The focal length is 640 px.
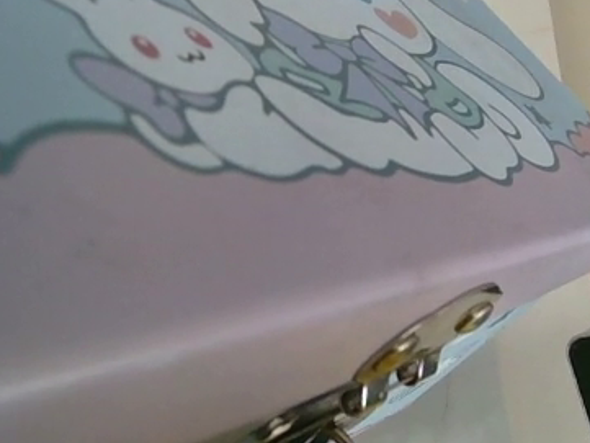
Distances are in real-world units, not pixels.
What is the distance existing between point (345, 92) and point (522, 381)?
1.217 ft

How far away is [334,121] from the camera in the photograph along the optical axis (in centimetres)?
7.4

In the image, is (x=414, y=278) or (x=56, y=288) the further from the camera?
(x=414, y=278)

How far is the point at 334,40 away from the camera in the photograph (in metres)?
0.09

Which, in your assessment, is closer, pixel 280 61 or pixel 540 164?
pixel 280 61

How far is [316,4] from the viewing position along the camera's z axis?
0.308ft

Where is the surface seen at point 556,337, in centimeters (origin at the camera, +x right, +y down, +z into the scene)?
(19.7, 8.7, 46.9)

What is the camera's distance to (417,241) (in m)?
0.07

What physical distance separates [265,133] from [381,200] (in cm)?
1.4

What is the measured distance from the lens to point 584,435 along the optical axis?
482 mm

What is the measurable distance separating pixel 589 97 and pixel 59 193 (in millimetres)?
647

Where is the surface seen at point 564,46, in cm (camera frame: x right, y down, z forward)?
(26.4, -17.1, 62.0)

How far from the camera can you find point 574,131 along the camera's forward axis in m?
0.12

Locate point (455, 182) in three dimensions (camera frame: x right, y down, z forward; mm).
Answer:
(20, -5, 80)

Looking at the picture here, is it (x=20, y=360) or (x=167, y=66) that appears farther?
(x=167, y=66)

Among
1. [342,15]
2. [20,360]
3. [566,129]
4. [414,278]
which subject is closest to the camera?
[20,360]

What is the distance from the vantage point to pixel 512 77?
121 millimetres

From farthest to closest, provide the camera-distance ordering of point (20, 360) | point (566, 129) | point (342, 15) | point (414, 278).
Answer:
point (566, 129) > point (342, 15) > point (414, 278) > point (20, 360)

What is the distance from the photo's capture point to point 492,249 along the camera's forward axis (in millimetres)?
74

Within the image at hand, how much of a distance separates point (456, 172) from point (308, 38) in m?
0.03

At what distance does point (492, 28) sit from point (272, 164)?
94 millimetres

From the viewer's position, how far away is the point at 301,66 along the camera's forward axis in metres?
0.08
